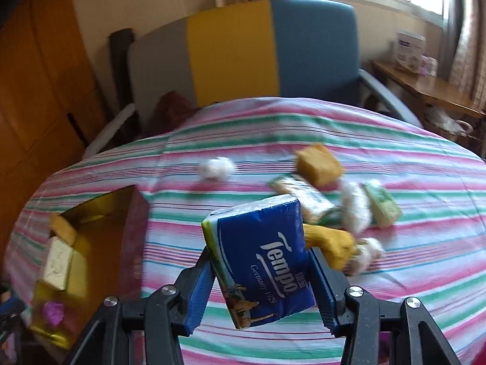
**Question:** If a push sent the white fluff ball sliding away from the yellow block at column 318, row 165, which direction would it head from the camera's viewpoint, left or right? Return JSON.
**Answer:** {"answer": "left"}

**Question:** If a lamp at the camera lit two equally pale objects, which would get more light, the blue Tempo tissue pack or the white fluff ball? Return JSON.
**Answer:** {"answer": "the blue Tempo tissue pack"}

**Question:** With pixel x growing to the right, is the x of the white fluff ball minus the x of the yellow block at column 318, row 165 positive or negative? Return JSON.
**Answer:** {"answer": "negative"}

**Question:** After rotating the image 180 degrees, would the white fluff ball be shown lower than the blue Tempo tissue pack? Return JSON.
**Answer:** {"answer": "yes"}

